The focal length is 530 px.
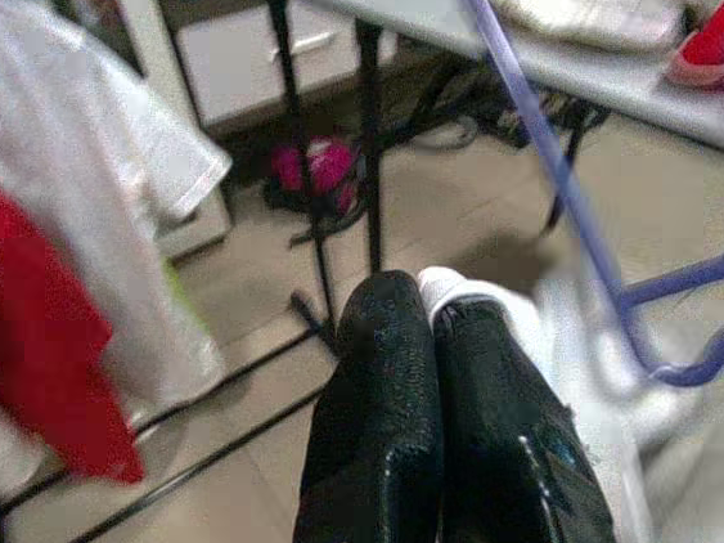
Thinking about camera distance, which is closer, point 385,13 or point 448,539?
point 448,539

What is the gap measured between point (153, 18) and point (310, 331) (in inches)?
27.44

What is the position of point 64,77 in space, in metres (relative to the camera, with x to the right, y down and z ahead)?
(-0.275, -0.179, 0.488)

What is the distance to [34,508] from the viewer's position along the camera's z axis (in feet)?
3.06

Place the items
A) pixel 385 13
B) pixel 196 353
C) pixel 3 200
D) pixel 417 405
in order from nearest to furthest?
1. pixel 417 405
2. pixel 3 200
3. pixel 385 13
4. pixel 196 353

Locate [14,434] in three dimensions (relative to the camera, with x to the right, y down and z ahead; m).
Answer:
(-0.457, 0.214, 0.707)

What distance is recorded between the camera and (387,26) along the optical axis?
58.1cm

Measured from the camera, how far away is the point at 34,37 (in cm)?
46.6

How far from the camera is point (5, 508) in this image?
925 millimetres

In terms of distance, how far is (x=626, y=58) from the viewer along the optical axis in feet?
1.44

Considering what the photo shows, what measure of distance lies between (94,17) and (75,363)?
73.1 centimetres

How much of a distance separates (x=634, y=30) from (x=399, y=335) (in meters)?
0.47

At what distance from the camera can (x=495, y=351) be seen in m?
0.07

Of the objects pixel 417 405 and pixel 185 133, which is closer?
pixel 417 405

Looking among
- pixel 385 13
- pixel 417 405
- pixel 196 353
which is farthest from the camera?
pixel 196 353

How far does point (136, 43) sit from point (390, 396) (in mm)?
1140

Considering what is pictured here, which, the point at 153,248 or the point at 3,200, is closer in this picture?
the point at 3,200

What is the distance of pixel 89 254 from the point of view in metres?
0.62

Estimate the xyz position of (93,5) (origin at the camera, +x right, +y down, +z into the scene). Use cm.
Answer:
(-51.7, -51.2, 101.0)

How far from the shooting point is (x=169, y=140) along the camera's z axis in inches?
20.52

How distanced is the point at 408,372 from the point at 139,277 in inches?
25.10

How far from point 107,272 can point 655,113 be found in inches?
23.61

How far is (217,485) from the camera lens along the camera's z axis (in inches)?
36.46
